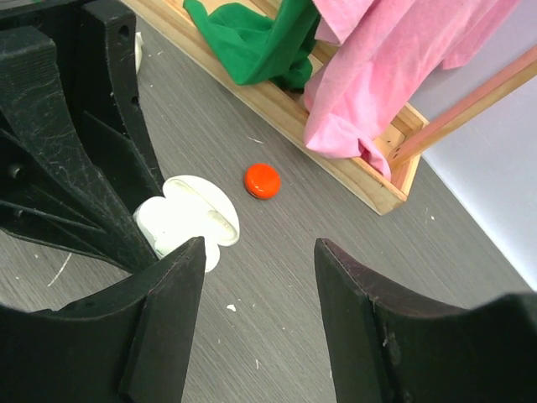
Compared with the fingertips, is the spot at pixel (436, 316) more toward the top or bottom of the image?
bottom
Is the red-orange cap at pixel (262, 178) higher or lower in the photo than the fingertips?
higher
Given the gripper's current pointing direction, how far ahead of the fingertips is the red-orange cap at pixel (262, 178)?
around 22.5 cm
